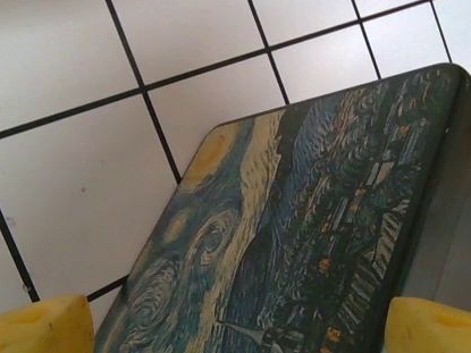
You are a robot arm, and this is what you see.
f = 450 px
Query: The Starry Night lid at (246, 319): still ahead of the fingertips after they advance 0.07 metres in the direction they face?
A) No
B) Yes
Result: A
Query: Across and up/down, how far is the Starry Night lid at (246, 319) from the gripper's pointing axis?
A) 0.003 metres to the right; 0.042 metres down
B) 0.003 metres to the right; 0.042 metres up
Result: A
